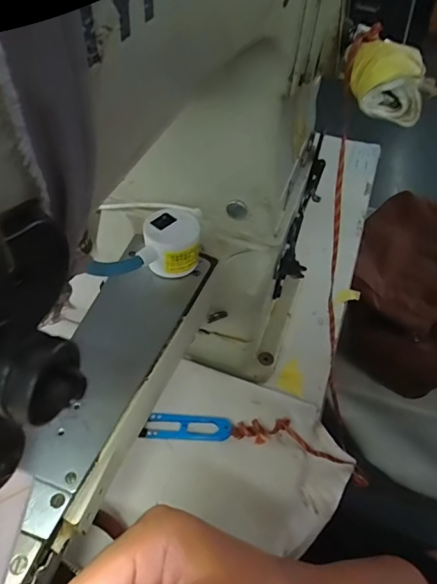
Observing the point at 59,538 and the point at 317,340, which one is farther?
the point at 317,340

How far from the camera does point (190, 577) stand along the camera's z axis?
18.7cm

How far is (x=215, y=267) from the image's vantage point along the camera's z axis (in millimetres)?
310

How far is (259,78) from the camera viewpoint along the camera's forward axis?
23.8cm

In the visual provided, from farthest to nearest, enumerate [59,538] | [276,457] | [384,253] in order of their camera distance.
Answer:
[384,253], [276,457], [59,538]

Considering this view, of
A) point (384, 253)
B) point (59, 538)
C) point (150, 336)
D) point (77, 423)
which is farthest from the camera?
point (384, 253)

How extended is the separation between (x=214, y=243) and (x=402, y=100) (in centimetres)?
14.8

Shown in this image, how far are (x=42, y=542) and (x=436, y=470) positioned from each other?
2.489ft

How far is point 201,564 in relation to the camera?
7.43 inches

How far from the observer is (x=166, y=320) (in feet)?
0.896

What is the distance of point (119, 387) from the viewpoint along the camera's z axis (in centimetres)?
24.3

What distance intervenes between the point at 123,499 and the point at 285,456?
0.132 meters

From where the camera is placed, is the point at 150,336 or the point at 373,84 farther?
the point at 150,336

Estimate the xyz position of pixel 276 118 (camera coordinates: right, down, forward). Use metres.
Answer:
(0.034, -0.101, 0.259)

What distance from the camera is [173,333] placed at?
0.272 metres

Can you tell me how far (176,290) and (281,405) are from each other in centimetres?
16.1

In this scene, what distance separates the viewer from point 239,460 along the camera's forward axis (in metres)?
0.349

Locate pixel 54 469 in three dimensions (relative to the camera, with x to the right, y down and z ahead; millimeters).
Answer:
(-80, 86, 212)

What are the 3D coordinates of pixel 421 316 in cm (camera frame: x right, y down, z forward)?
(29.1, 3.4, 62.8)

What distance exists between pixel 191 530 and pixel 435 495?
79.3 cm

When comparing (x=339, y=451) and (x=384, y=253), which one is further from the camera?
(x=384, y=253)

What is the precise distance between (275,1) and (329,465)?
0.344 m

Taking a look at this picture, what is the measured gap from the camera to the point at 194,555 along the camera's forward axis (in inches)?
7.57
